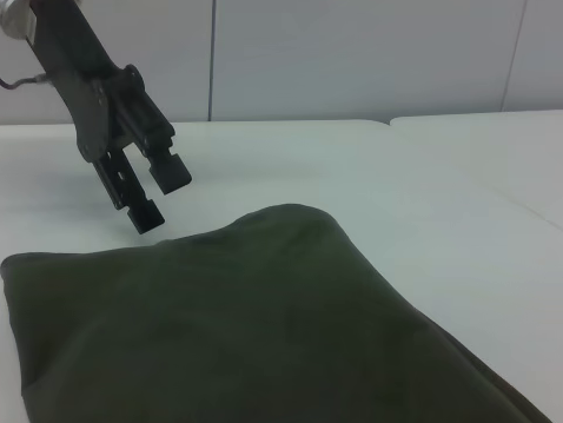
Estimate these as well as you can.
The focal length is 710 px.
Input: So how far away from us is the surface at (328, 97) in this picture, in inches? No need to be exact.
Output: 33
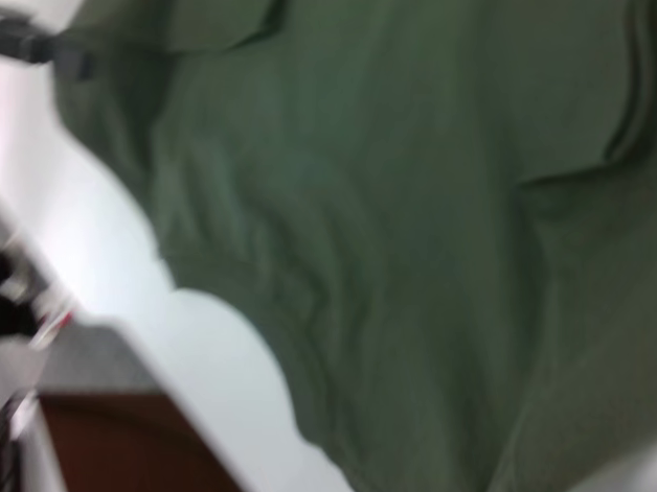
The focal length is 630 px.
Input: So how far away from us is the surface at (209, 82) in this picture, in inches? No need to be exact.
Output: 16
